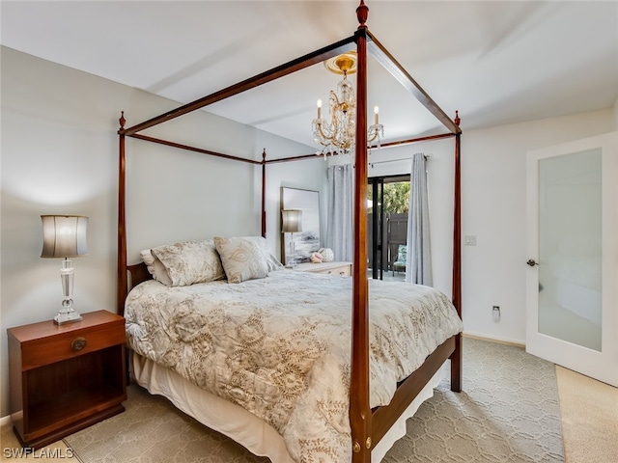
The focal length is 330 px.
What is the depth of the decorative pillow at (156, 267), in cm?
269.7
